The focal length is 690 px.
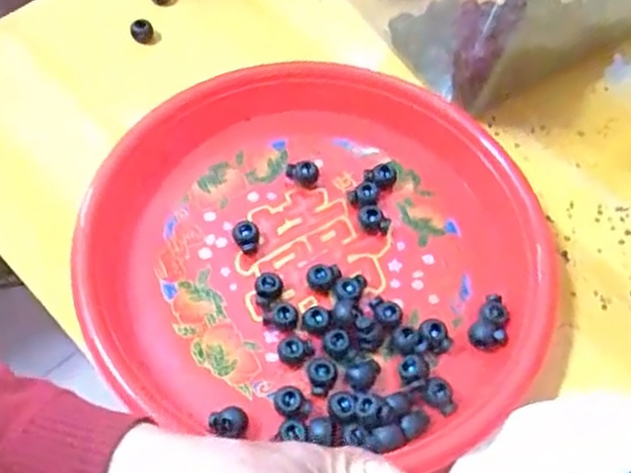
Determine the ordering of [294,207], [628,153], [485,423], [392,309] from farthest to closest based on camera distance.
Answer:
[628,153], [294,207], [392,309], [485,423]

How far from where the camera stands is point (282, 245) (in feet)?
1.30

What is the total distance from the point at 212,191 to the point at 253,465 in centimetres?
20.0

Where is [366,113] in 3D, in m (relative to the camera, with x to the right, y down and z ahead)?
(0.032, -0.077, 0.436)

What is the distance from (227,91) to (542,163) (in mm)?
206

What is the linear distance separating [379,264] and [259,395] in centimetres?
10.3

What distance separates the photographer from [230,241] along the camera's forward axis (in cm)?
39.5

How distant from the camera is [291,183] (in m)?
0.42

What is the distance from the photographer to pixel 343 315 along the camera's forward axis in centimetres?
36.2

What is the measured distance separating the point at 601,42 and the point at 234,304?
0.32 meters

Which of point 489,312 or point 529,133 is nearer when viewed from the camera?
point 489,312

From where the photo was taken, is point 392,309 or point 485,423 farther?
point 392,309

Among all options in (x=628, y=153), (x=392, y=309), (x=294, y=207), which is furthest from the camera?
(x=628, y=153)

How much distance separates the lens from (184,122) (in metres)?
0.41

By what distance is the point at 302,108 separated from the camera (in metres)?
0.44

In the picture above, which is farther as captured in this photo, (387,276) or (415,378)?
(387,276)

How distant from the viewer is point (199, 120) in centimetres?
42.0

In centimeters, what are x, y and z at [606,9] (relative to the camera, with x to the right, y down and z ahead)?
(20.7, -16.2, 50.3)

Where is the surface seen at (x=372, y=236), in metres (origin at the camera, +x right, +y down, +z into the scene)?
(0.033, 0.000, 0.404)

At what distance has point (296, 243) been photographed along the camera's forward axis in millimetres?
398

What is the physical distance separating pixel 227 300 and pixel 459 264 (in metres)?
0.13

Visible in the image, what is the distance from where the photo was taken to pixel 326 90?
43.3 centimetres

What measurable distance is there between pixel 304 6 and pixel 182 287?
0.806ft
